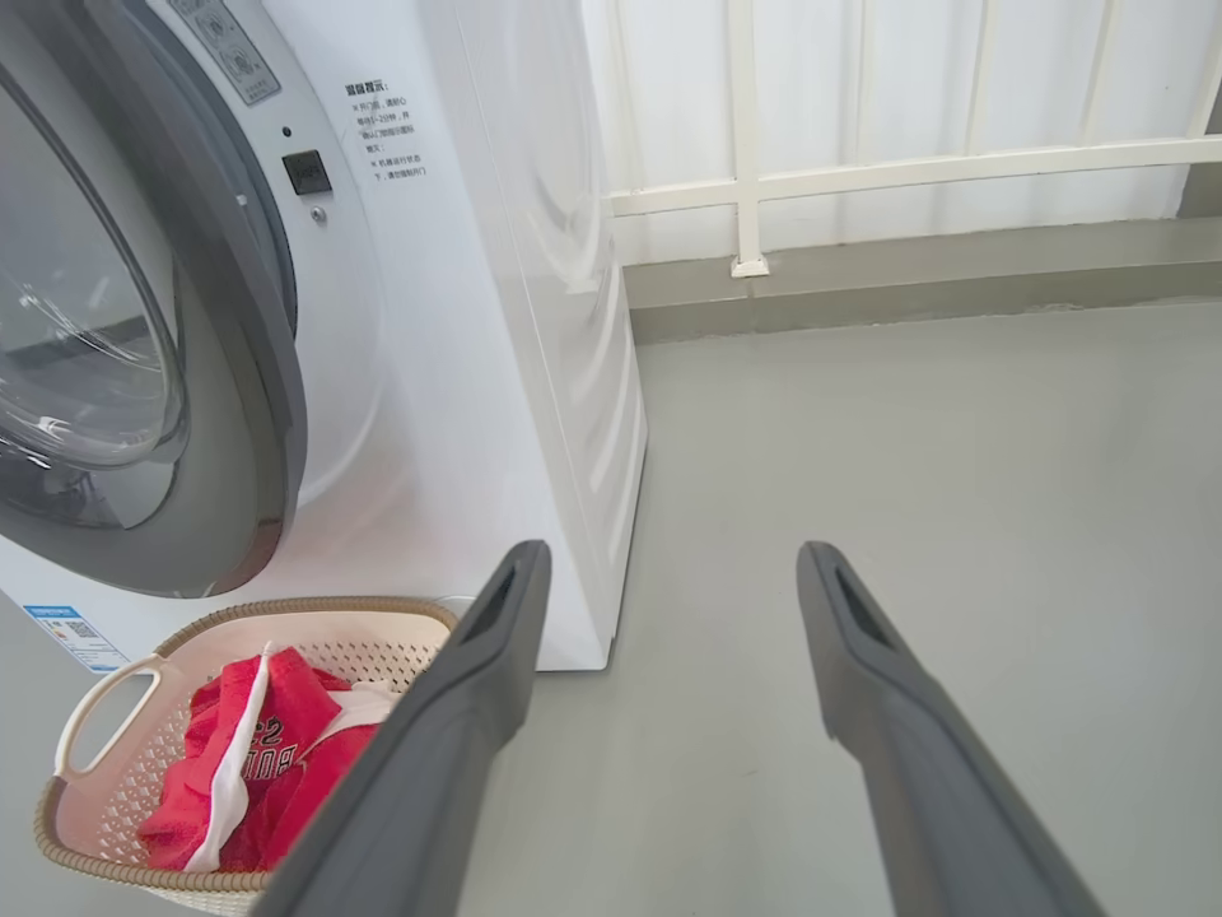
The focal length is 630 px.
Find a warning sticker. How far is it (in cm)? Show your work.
Position in the image: (63, 622)
Edges: (46, 606), (113, 670)
Apparent size = √((113 - 46)² + (670 - 606)²) = 93 px
Real size ≈ 9.8 cm
Distance = focal length · real size / apparent size = 630 · 9.8 / 93 = 66.4 cm
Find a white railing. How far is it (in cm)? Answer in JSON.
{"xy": [668, 199], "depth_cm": 123.4}
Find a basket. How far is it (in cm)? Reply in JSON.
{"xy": [368, 638], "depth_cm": 57.9}
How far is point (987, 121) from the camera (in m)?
1.160
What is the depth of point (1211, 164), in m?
1.210
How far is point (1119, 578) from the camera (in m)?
0.652
